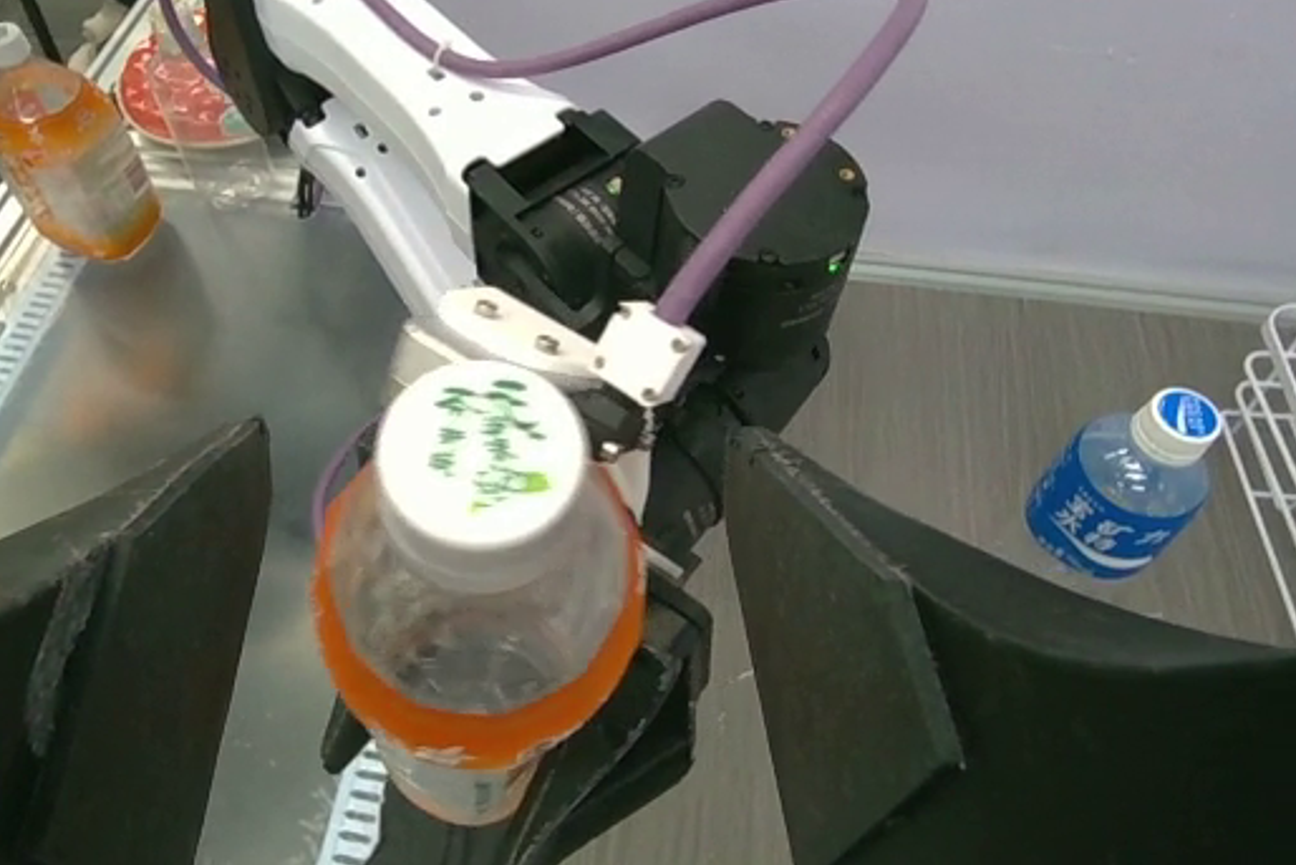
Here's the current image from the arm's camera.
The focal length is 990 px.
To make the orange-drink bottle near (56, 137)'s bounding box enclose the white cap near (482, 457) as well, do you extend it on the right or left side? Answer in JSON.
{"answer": "right"}

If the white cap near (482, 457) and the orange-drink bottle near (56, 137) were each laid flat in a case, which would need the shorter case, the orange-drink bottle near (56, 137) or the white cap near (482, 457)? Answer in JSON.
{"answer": "the white cap"}

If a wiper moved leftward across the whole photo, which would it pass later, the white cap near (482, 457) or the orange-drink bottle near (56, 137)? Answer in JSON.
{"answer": "the orange-drink bottle"}

